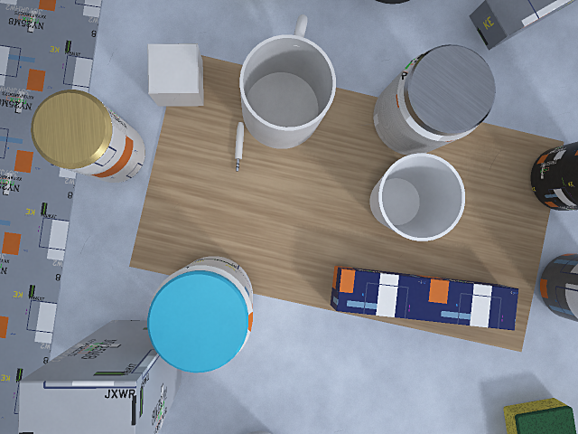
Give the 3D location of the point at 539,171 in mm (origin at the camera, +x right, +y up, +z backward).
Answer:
(272, 49, -491)

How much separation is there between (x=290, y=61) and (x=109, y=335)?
1.055 ft

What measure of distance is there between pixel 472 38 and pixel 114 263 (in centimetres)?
47.5

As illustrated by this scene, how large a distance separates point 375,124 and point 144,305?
320 mm

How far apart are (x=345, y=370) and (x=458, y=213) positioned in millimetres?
209

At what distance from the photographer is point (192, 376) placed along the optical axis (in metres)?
0.48

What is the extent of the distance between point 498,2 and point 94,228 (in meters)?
0.49

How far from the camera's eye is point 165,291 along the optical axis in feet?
1.10

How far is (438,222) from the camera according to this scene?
44.5cm

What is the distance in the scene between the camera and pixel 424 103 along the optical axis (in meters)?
0.39

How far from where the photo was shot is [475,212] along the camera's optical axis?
50.6cm

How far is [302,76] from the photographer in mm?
481

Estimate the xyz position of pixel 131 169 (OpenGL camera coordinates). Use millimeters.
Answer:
(-163, 49, -450)

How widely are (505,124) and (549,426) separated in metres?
0.33

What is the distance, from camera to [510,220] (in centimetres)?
50.9

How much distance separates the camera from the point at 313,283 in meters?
0.49

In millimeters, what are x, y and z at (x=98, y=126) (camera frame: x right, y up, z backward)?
(-156, 74, -357)

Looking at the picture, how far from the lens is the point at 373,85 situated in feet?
1.65
